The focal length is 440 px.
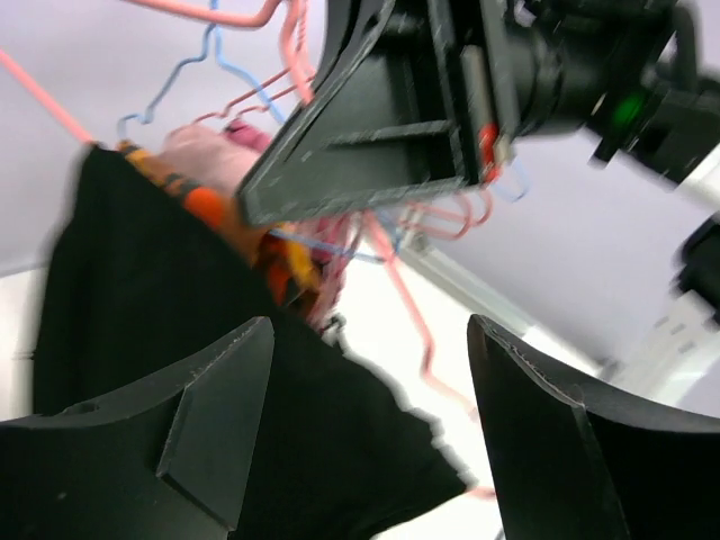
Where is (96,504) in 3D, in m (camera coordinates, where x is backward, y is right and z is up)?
(-0.060, -0.037, -0.032)

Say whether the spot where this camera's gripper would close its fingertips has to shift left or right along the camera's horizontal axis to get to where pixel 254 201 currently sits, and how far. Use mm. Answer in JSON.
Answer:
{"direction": "left", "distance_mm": 36}

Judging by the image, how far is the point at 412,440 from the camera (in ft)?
0.905

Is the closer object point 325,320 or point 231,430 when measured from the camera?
point 231,430

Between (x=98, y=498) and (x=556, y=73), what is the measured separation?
0.220 m

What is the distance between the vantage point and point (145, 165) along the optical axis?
17.94 inches

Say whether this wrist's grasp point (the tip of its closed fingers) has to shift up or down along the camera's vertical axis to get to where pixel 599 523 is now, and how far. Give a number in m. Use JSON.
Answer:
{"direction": "down", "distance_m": 0.020}

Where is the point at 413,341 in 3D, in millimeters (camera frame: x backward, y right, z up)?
(-753, 82, -121)

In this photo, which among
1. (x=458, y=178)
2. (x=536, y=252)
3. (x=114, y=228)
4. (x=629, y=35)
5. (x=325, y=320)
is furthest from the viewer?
(x=536, y=252)

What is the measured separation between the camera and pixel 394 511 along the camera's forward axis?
10.59 inches

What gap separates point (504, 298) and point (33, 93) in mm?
835

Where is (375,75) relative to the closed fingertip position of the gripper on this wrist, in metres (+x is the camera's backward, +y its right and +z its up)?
(-0.012, 0.003, 0.091)

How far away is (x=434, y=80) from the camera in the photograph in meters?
0.160

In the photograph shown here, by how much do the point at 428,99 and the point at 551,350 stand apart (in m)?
0.784

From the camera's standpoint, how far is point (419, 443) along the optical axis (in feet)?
0.906

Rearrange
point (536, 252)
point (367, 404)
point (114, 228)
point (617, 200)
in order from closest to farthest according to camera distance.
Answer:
point (367, 404) → point (114, 228) → point (617, 200) → point (536, 252)

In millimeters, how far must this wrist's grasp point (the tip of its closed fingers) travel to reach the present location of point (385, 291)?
687

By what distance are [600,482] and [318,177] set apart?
117 mm

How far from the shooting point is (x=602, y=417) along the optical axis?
6.5 cm

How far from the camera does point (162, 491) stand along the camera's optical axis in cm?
7.4

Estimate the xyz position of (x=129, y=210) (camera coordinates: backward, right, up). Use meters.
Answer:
(-0.345, -0.187, 0.047)

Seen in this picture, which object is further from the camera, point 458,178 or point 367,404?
point 367,404

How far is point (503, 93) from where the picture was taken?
0.160m

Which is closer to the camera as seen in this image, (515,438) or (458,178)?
(515,438)

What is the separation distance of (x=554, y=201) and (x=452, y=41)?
2.450 feet

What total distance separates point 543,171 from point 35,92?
0.804 metres

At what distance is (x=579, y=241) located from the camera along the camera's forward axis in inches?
32.55
